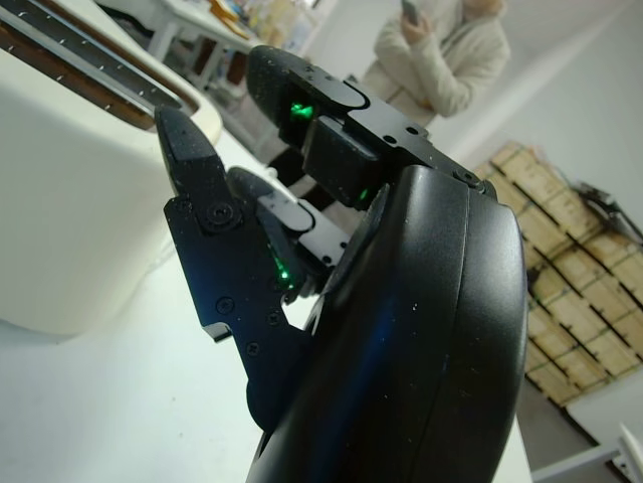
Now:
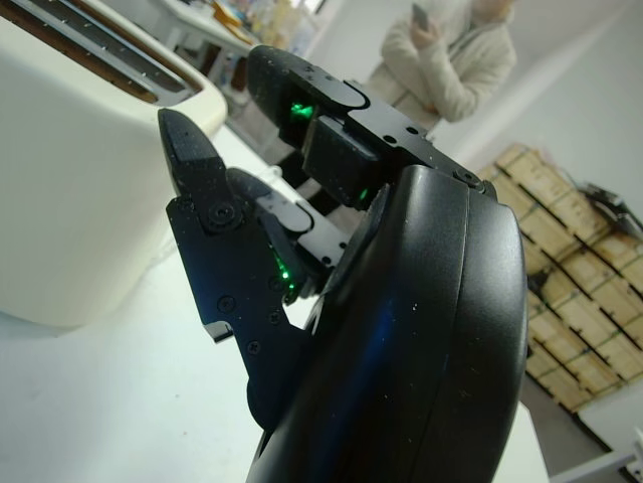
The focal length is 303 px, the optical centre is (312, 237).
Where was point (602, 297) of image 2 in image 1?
[592, 294]
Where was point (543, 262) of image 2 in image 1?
[535, 259]
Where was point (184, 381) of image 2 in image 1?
[180, 385]
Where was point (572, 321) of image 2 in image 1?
[562, 318]
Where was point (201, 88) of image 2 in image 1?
[198, 106]
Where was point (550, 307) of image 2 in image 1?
[540, 303]
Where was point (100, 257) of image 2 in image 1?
[100, 270]
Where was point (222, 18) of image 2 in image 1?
[219, 12]
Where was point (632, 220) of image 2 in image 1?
[623, 219]
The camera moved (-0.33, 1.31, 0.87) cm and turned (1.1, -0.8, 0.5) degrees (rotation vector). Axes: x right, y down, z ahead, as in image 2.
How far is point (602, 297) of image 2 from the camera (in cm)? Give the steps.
In image 1: (592, 294)
Lens distortion: small
Corrected for the turn = (592, 294) rotated by (-1.1, 0.8, -0.5) degrees = (602, 298)
Disparity in y = 298 − 297 = 1 px, too small to triangulate
Estimated depth ≈ 221.3 cm
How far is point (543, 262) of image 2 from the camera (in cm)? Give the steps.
In image 1: (535, 259)
Lens distortion: small
Corrected for the turn = (535, 259) rotated by (-1.1, 0.8, -0.5) degrees = (542, 263)
Disparity in x = 542 − 543 = -1 px, too small to triangulate
Estimated depth ≈ 245.4 cm
